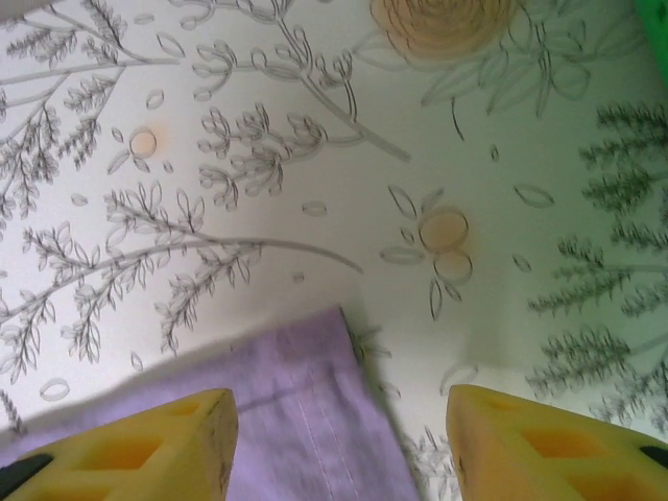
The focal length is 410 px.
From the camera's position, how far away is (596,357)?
100 mm

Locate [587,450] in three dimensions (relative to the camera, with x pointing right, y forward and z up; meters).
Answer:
(0.041, 0.067, -0.033)

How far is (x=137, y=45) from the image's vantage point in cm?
12.6

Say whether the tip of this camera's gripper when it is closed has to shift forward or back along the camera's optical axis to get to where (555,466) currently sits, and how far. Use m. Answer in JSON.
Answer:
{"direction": "back", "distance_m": 0.035}

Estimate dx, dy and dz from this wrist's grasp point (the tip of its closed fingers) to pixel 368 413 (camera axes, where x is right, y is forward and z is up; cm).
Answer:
(0.7, 1.6, -0.9)

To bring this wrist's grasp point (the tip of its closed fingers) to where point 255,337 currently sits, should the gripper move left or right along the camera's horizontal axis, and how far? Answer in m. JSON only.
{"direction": "left", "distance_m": 0.025}

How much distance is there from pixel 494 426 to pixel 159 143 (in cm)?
11.6

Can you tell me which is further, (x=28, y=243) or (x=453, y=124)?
(x=28, y=243)

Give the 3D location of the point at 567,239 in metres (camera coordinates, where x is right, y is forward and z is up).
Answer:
(0.058, 0.103, 0.003)

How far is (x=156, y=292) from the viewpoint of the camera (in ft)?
0.401

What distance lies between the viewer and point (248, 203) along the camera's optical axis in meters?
0.118

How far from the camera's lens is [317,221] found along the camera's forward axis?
114 millimetres

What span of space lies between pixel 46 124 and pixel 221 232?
72 mm

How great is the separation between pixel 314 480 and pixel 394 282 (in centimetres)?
5.9

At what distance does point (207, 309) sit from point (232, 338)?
11 millimetres

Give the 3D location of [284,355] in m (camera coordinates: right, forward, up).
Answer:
(-0.015, 0.114, -0.029)

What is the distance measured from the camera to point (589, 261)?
10.1 centimetres

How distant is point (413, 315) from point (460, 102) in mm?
58

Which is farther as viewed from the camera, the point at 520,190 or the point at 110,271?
the point at 110,271

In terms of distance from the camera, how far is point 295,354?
0.113m

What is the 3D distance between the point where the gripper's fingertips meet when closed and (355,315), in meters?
0.026

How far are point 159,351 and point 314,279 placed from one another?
5.3cm

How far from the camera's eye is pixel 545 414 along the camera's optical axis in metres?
0.074

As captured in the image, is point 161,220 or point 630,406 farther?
point 161,220

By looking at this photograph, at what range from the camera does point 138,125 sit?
12.5 cm
